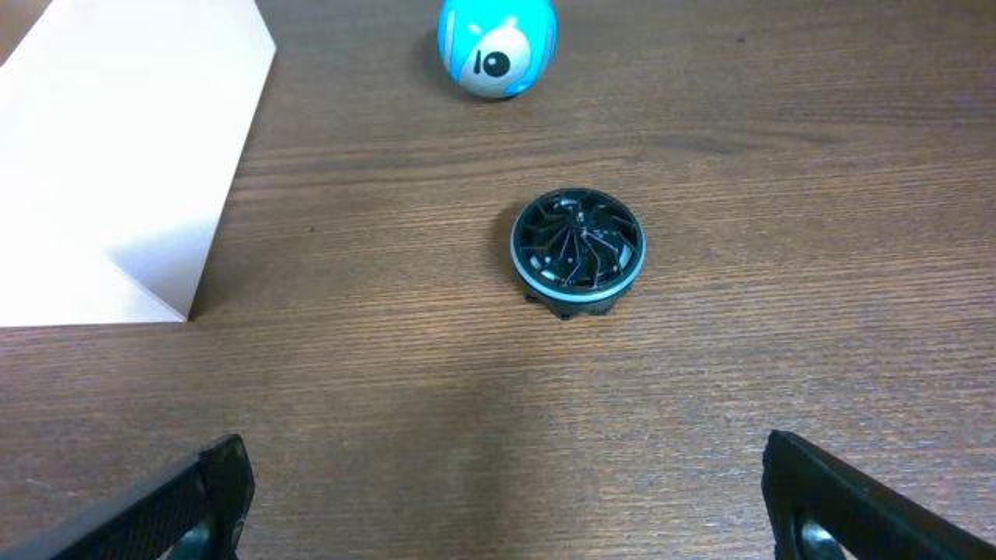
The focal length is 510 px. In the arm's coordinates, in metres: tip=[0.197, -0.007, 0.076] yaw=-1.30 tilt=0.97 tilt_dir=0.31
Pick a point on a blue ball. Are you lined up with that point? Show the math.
Blue ball: at (495, 33)
Going straight down, the gripper lands at: (509, 516)
Error right in the image ≈ -0.003 m
Error up in the image ≈ 0.197 m
Image right, in the arm's axes = (cos(yaw), sin(yaw)) = (cos(-1.30), sin(-1.30)) = (0.267, -0.964)
Image up, in the arm's axes = (-sin(yaw), cos(yaw)) = (0.964, 0.267)
Move = error right · image right + error up · image up = -0.003 · (0.267, -0.964) + 0.197 · (0.964, 0.267) = (0.189, 0.055) m
New position = tip + move = (0.197, -0.007) + (0.189, 0.055) = (0.386, 0.048) m
Length of the move = √(0.189² + 0.055²) = 0.197 m
Lined up (within 0.02 m)? 0.197 ≥ 0.02, so no
